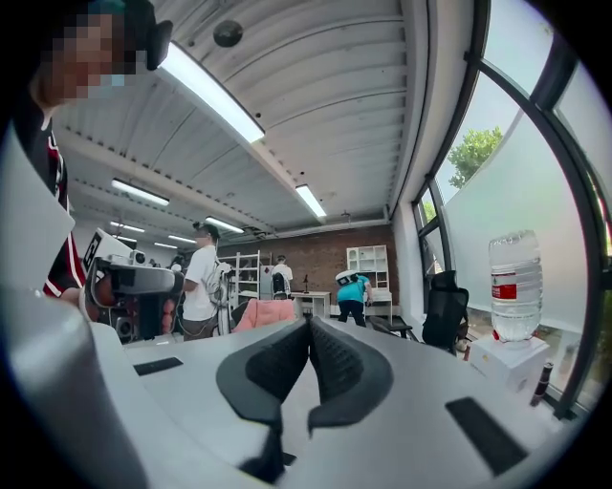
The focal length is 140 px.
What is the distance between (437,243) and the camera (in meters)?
2.061

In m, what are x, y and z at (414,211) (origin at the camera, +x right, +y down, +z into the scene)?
(2.361, -0.795, 2.750)

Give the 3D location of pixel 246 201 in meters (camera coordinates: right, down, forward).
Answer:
(-1.581, -1.156, 3.436)

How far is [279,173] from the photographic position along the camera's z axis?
2202mm

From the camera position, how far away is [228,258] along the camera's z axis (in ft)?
18.379

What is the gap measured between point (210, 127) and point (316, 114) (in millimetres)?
1398

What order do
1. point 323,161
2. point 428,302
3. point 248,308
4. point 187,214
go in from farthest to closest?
point 187,214 → point 323,161 → point 248,308 → point 428,302

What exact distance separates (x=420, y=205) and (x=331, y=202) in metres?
2.082

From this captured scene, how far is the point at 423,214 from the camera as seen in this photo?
254.4cm

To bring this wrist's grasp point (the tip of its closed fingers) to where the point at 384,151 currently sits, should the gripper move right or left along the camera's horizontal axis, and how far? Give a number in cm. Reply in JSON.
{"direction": "right", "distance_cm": 120.9}

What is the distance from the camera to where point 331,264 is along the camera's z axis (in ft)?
14.850

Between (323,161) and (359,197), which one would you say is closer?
(323,161)

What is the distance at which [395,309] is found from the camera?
3606 mm

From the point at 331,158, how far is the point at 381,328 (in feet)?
8.228

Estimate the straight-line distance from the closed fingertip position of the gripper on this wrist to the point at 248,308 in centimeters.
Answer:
222.0

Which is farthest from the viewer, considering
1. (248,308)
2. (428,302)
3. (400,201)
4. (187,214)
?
(187,214)

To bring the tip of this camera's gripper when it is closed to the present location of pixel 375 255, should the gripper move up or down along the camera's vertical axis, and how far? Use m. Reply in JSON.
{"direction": "down", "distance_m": 0.179}

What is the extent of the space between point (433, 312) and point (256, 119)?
2950 millimetres

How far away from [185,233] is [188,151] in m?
5.193

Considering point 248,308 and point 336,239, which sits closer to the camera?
point 248,308

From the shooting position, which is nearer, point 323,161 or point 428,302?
point 428,302

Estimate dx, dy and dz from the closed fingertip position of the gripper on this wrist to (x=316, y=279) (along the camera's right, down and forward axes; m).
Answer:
(0.292, 0.997, 4.533)

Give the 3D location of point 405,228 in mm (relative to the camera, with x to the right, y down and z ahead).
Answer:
(2112, -401, 2775)

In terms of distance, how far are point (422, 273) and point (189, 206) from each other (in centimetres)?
595.9

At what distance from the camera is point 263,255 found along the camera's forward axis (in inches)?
213.50

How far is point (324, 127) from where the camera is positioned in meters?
1.556

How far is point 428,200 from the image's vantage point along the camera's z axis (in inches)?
85.70
